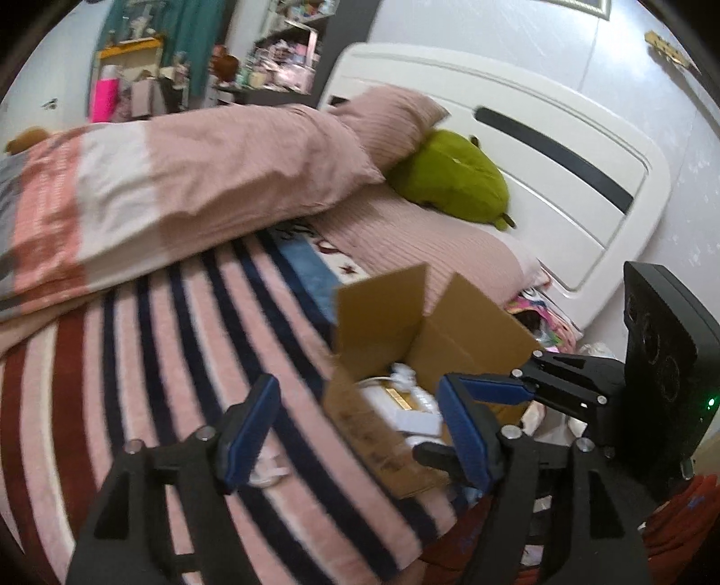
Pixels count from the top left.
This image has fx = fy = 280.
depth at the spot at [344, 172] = 48.1 cm
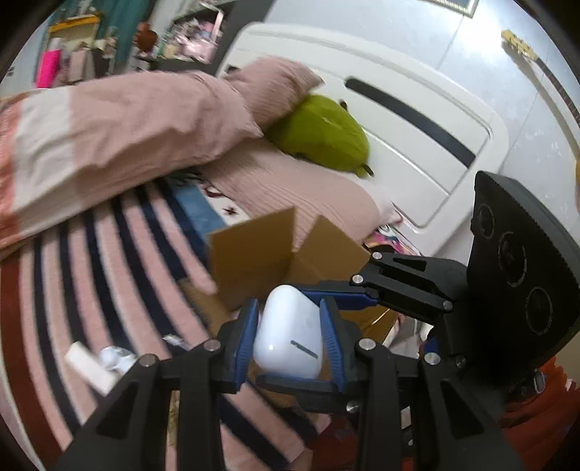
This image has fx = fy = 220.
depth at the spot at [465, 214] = 52.8 cm
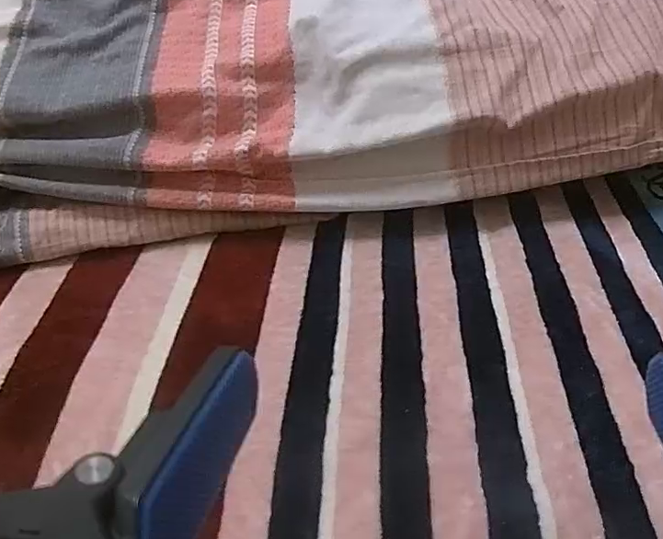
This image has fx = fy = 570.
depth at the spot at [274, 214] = 58.1 cm
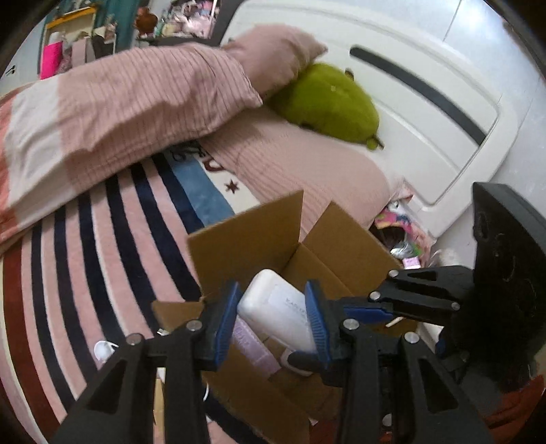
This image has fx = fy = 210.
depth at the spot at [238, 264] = 19.8 cm
